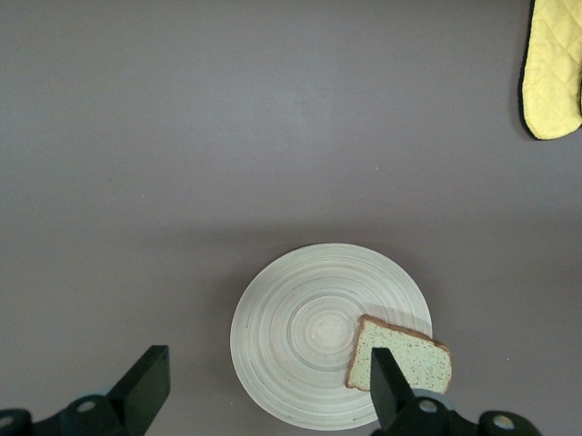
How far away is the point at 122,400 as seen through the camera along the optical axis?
114mm

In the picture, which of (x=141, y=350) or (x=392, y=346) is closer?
(x=392, y=346)

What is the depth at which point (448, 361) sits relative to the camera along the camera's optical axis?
0.499 m

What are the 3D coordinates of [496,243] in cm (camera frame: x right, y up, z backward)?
(31.2, -3.4, -54.0)

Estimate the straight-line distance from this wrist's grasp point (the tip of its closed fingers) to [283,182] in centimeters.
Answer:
37.2

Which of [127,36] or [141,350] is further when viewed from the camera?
[141,350]

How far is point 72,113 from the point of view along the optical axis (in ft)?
1.604

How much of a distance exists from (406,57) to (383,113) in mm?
82

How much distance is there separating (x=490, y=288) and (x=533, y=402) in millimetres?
223

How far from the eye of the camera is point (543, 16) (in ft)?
1.591

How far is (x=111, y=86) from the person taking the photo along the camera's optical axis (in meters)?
0.485

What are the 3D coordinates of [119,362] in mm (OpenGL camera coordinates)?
(-276, -224, -554)

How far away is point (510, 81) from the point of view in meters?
0.501

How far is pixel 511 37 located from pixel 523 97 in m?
0.085

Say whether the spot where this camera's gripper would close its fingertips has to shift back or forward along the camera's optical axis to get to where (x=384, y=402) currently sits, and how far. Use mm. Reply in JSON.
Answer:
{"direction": "back", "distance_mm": 38}

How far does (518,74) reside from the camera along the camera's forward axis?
499 millimetres

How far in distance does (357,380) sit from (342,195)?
0.929ft

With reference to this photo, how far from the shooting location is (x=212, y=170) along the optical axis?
20.04 inches

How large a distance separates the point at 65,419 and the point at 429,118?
0.525 metres

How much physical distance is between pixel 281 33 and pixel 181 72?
148 millimetres

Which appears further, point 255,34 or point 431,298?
point 431,298

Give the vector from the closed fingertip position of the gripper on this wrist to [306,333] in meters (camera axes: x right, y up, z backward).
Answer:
(0.031, -0.112, -0.382)

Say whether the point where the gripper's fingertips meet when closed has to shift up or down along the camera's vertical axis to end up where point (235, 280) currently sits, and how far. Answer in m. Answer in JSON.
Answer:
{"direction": "down", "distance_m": 0.027}

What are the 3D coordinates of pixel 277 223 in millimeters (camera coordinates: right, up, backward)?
(-24, -3, -528)

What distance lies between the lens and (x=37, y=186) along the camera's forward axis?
0.505m
